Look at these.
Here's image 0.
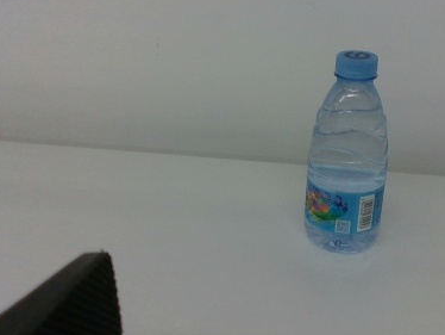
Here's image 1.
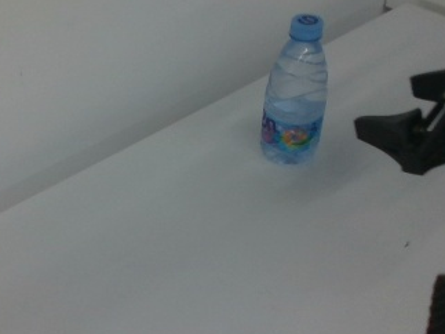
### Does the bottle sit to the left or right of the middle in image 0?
right

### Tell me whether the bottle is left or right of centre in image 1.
right

